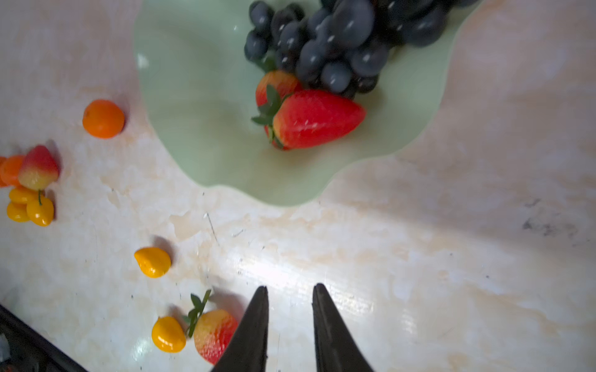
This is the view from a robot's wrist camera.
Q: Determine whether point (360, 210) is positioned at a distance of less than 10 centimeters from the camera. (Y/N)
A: N.
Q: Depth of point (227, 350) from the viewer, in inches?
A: Around 2.4 inches.
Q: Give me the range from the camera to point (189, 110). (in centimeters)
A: About 17.6 centimeters from the camera.
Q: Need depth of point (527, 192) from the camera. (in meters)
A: Around 0.140 meters.
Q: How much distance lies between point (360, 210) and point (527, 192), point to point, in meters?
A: That's roughly 0.107 meters.
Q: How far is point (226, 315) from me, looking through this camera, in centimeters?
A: Roughly 19.4 centimeters from the viewpoint.
